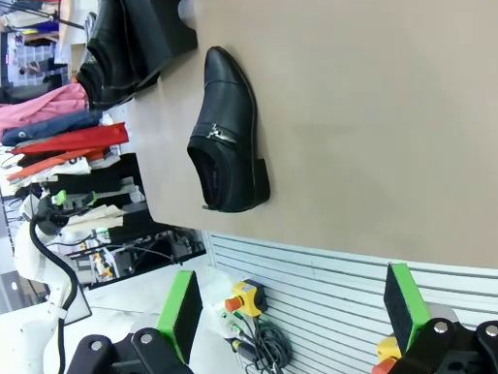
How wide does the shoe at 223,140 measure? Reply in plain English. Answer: 99 mm
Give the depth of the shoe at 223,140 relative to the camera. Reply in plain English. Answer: That's 512 mm.
